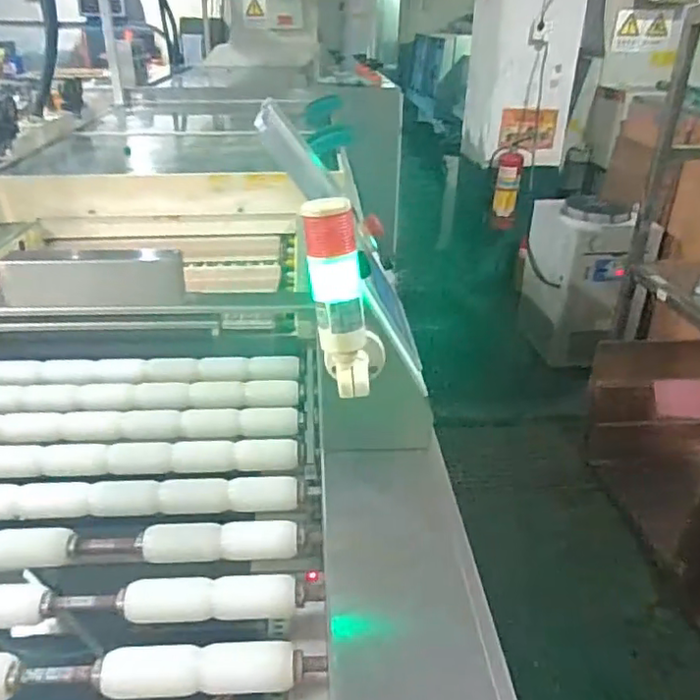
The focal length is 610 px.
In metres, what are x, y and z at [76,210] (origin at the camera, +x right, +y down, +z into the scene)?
(-0.709, -0.361, 1.572)

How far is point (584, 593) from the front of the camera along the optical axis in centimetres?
194.3

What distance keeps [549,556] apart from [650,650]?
1.451ft

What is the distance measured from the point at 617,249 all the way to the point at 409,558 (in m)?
2.018

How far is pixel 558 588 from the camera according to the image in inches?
79.30

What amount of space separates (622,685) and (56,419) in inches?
62.73

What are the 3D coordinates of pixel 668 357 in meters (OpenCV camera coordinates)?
(0.994, 0.024, 1.935)

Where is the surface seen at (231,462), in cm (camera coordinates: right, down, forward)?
(-16.6, 15.8, 85.7)

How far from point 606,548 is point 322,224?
1740 mm

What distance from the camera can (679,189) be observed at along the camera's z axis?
231.2cm

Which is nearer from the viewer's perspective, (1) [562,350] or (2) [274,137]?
(2) [274,137]

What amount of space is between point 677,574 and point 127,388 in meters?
1.527

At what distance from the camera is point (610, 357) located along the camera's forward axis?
6.486 feet

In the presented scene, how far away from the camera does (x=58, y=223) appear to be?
1.568 m

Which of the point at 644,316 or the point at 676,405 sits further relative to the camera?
the point at 644,316

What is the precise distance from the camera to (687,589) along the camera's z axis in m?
1.637

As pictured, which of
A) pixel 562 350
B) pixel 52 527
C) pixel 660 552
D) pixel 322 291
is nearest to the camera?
pixel 322 291

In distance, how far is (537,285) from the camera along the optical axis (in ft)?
8.999

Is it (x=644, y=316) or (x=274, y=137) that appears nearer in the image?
(x=274, y=137)

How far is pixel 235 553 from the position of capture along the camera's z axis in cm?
72.7

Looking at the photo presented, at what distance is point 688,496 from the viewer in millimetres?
1745

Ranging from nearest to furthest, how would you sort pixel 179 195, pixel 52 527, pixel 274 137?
pixel 52 527, pixel 274 137, pixel 179 195

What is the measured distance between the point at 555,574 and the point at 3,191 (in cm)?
199.3
